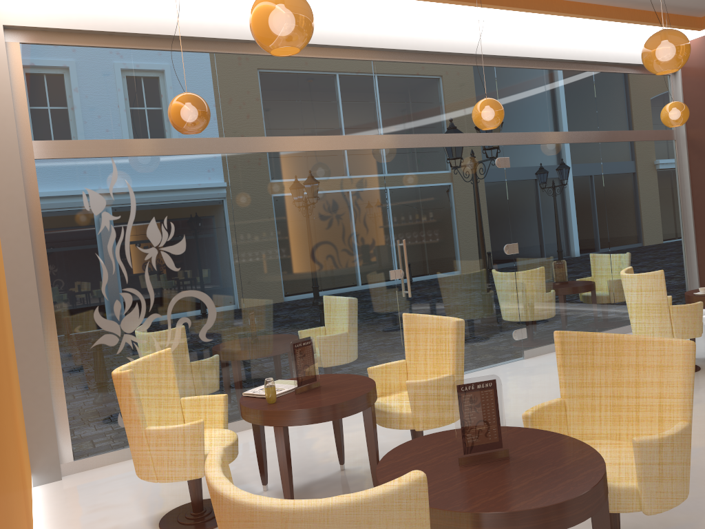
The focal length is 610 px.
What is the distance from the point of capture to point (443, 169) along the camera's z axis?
21.8 ft

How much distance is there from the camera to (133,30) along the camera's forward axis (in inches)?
199

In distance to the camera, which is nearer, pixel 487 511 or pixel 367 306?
pixel 487 511

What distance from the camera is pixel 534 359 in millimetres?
7052

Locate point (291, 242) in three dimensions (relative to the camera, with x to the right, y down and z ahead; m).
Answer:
(-0.58, -0.21, 5.77)

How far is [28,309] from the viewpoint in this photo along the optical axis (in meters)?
4.65

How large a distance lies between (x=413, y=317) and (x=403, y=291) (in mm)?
1833

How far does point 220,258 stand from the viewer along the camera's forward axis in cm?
545

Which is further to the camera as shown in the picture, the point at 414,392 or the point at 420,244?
the point at 420,244

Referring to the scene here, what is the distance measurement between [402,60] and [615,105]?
3.30 meters

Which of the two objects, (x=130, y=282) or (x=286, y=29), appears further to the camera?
(x=130, y=282)

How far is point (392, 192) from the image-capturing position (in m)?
6.32

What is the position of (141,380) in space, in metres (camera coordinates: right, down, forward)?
(-1.35, 0.74, 3.91)

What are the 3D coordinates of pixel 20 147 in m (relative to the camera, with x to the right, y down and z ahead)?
(-2.56, -0.90, 4.71)

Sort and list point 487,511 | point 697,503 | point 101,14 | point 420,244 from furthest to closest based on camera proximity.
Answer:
1. point 420,244
2. point 101,14
3. point 697,503
4. point 487,511

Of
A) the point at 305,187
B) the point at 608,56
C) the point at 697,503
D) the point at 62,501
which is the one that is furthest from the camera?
the point at 608,56

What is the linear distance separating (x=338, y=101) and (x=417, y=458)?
4280 mm

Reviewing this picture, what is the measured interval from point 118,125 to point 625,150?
6.30 meters

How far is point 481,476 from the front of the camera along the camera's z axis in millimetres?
2261

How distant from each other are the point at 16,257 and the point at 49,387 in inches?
40.2

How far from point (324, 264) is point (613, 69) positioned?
4.88 metres

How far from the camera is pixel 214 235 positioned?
5.43 meters

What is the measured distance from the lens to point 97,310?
4958 mm
